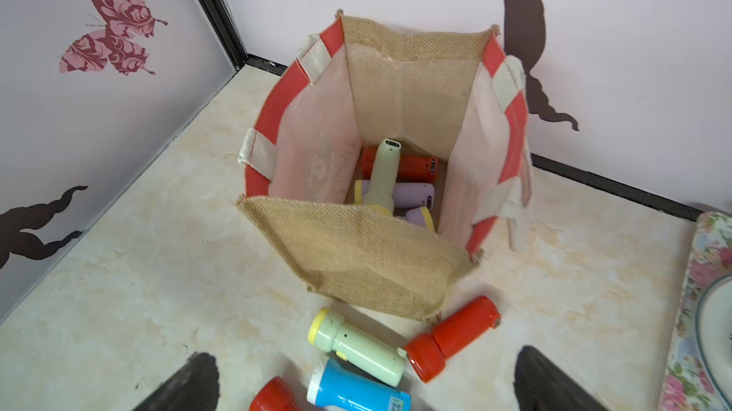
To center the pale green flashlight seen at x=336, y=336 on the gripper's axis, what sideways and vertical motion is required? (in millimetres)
left: 39 millimetres, down: 223 millimetres
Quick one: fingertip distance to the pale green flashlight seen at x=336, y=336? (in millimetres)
~301 millimetres
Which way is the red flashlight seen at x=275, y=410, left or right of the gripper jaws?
left
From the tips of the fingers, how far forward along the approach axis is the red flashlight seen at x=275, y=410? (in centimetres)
~14.2 centimetres
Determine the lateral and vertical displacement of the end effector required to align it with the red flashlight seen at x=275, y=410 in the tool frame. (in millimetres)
left: 103 millimetres, down: 267 millimetres
